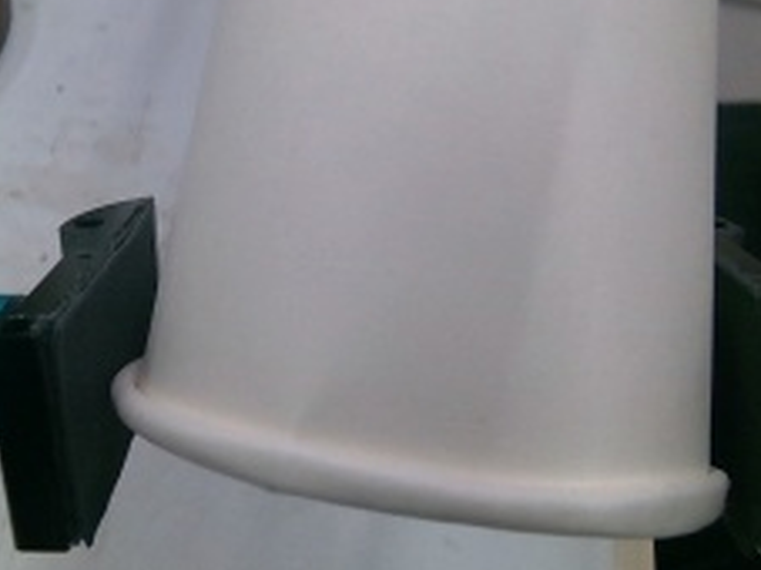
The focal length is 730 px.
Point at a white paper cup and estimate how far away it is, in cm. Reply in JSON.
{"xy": [430, 347], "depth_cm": 6.8}
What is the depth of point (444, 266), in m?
0.069
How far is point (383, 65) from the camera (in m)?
0.072
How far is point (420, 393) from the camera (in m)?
0.068
